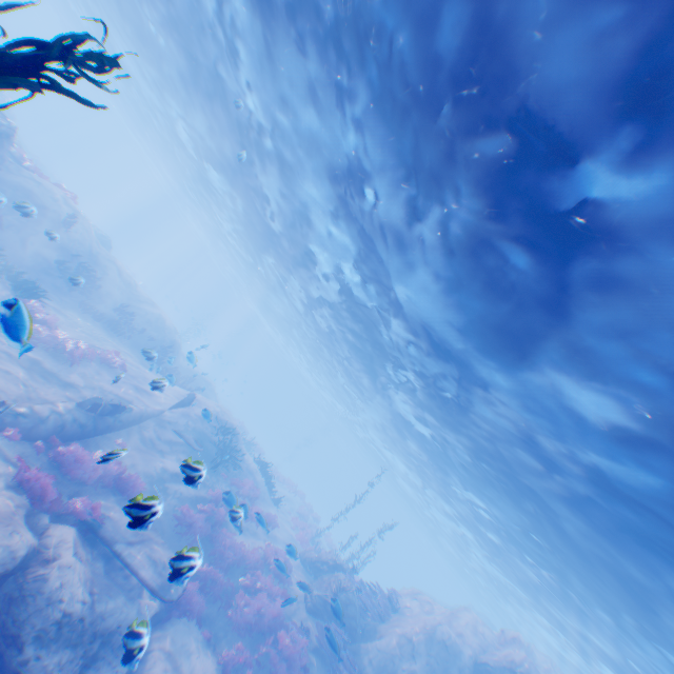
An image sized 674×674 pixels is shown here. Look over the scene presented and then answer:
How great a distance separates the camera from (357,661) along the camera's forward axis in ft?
45.7

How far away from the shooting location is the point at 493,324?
10438 millimetres

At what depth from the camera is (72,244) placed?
1930cm

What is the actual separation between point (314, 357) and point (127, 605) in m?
32.7

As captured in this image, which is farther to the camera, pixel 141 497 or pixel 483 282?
pixel 483 282

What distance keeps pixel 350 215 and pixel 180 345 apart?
61.0 ft

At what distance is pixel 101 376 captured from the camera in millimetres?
15141

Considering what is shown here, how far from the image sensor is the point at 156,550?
10273mm

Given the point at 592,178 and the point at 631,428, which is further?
the point at 631,428

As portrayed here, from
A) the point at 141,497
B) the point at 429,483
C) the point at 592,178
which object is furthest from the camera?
the point at 429,483

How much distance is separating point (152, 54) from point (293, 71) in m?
18.4

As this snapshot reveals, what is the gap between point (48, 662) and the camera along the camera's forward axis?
22.4ft

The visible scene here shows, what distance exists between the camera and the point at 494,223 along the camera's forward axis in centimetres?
818

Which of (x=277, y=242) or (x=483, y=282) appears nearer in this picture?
(x=483, y=282)

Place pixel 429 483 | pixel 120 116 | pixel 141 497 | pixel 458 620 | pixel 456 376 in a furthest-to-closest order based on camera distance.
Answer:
pixel 120 116
pixel 429 483
pixel 458 620
pixel 456 376
pixel 141 497

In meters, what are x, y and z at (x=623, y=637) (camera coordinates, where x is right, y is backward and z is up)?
(13.88, -16.30, -14.54)

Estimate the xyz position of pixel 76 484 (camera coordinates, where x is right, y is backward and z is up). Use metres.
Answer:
(-7.88, -10.19, -4.47)

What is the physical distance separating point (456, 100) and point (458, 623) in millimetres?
23194

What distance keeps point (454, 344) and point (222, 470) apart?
1355 centimetres

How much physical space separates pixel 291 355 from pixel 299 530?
3835cm

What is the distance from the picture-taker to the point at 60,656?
712cm

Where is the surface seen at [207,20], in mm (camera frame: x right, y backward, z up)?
(-5216, -13625, 12795)

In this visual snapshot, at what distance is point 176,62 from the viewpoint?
63.9 ft
